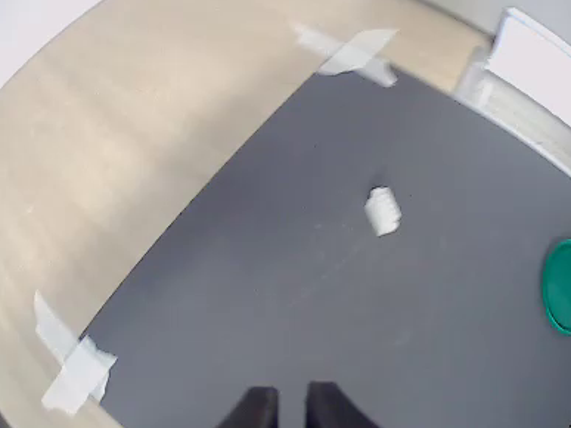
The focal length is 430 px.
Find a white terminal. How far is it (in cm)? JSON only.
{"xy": [381, 210], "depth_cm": 27.6}
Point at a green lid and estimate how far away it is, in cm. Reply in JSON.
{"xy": [570, 287], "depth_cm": 26.1}
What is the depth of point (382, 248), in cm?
28.1
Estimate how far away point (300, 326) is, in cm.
24.9
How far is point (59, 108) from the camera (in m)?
0.338
